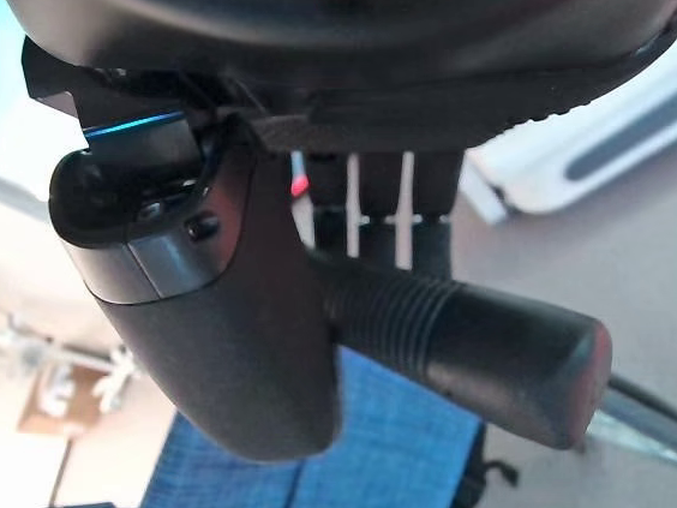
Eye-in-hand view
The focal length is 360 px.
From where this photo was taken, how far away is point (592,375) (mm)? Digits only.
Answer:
76
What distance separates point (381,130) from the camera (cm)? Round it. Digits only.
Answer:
7
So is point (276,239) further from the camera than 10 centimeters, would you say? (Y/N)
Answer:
N
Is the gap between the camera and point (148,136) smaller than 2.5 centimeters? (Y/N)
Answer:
N
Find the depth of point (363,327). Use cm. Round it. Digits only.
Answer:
10
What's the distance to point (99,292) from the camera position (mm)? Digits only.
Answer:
63
